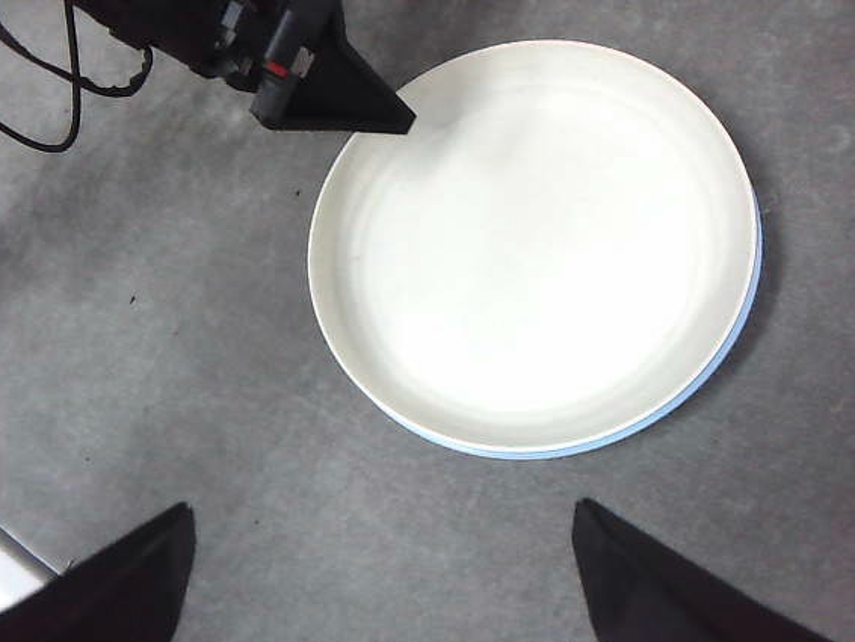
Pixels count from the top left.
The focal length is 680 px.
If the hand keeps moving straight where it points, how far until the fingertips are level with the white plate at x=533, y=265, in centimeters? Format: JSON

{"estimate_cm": 22.9}

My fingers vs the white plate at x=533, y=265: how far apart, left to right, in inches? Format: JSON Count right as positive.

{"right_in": 2.9}

